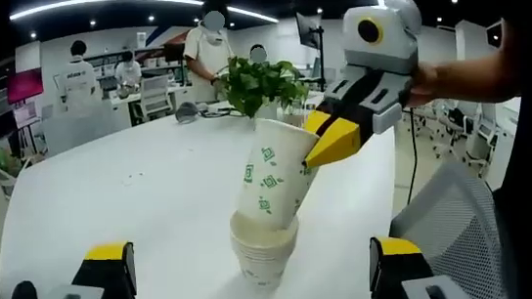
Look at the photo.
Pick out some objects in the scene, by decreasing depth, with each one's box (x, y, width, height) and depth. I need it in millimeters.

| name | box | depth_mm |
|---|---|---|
| black monitor | [163, 43, 22, 19] | 3633 |
| gray mesh chair | [133, 75, 39, 47] | 2790 |
| black monitor | [295, 12, 26, 38] | 1961 |
| green potted plant | [220, 57, 88, 61] | 770 |

